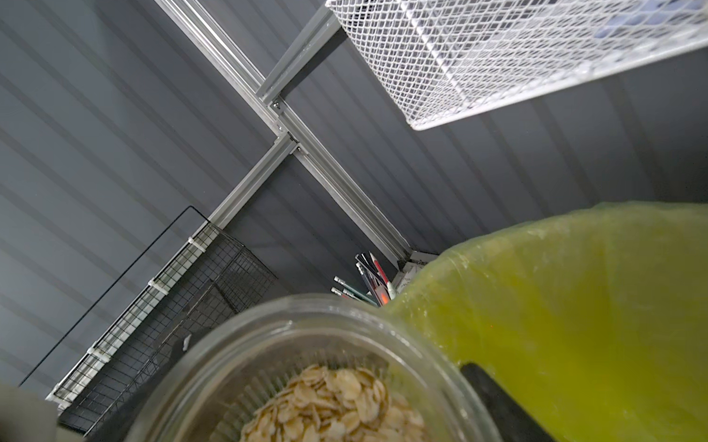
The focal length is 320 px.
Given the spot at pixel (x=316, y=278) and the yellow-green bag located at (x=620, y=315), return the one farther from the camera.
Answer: spot at pixel (x=316, y=278)
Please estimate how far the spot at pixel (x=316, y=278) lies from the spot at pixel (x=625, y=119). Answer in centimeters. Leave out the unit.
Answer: 53.9
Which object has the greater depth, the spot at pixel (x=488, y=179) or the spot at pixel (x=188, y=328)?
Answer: spot at pixel (x=188, y=328)
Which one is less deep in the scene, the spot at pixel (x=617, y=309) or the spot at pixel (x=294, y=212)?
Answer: spot at pixel (x=617, y=309)
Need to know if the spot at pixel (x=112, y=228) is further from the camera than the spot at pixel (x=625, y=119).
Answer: yes
